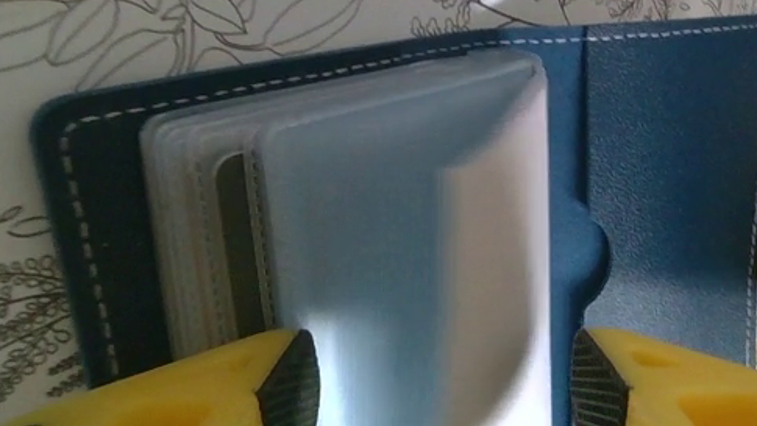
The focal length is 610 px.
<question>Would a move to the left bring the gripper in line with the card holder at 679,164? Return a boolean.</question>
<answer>false</answer>
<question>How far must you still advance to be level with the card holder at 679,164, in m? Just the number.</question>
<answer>0.050</answer>
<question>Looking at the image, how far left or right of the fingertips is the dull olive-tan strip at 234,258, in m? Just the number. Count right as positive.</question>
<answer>-0.029</answer>
